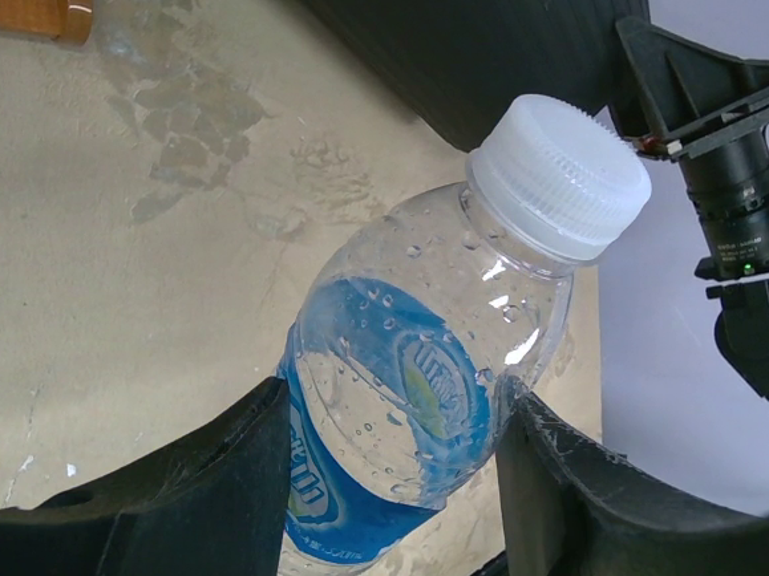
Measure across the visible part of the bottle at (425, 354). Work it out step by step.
Physical size ≈ 4.9 cm
Edges: (313, 285), (509, 406)
Apparent size = √((509 − 313)² + (406 − 285)²) = 230 px
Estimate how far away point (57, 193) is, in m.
0.299
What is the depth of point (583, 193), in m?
0.098
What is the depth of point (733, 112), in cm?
35.1
